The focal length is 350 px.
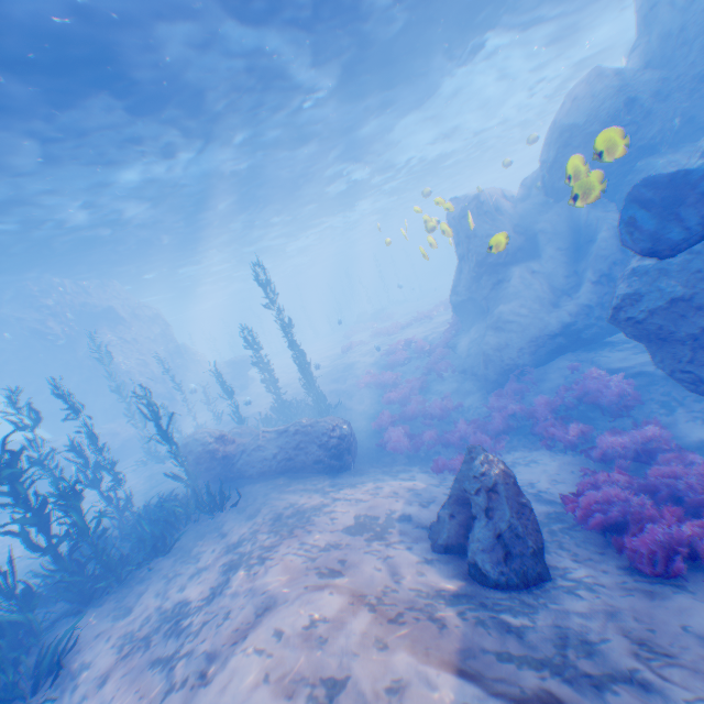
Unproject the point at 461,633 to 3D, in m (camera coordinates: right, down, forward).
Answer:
(1.29, 3.32, 4.16)

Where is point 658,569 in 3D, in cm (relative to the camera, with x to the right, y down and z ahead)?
(444, 315, 511)

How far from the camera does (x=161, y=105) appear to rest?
12.0 metres

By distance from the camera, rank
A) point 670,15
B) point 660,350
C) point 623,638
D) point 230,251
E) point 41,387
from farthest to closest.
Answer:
point 230,251
point 41,387
point 670,15
point 660,350
point 623,638

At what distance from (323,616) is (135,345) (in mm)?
26918

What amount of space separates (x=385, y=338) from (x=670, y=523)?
75.9 ft

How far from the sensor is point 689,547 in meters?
5.25

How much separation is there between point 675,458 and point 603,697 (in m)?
7.21

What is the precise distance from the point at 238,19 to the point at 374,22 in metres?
5.08

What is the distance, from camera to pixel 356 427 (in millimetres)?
16641

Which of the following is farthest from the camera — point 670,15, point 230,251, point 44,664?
point 230,251

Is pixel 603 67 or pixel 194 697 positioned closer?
pixel 194 697

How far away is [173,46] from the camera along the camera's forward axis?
32.9ft

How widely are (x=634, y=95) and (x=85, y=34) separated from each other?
17.0m

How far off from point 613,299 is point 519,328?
486cm

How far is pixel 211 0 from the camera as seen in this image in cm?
916

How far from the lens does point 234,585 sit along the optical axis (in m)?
6.29

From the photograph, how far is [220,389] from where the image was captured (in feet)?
99.2

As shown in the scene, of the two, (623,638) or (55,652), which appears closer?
(623,638)

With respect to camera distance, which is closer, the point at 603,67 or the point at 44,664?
the point at 44,664

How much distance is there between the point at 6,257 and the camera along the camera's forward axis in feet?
59.0

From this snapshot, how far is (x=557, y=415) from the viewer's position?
39.2 ft

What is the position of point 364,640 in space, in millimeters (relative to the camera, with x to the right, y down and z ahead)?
(147, 3352, 4086)
